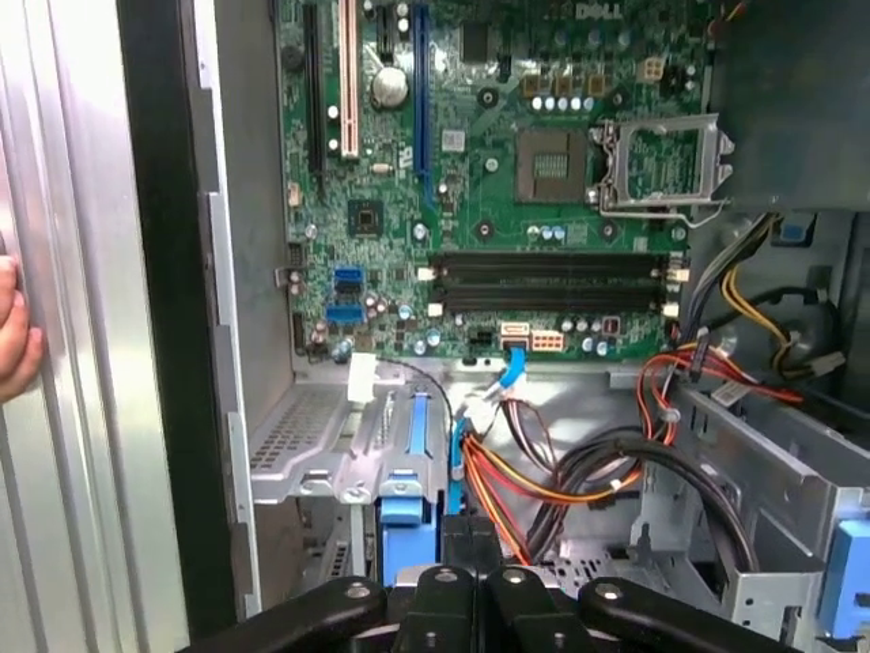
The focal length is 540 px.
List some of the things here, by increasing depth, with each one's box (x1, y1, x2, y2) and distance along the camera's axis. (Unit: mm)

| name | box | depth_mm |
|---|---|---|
| blue plastic latch | [820, 520, 870, 639] | 208 |
| blue plastic latch | [381, 395, 438, 586] | 216 |
| metal drive bracket | [722, 571, 824, 650] | 217 |
| metal drive bracket | [250, 384, 447, 505] | 260 |
| blue cable connector | [499, 347, 526, 389] | 304 |
| metal drive bracket | [590, 114, 734, 212] | 309 |
| green motherboard | [277, 0, 711, 362] | 318 |
| black cable bundle | [527, 427, 759, 571] | 324 |
| blue plastic latch | [779, 223, 806, 244] | 335 |
| black cable bundle | [704, 286, 820, 332] | 344 |

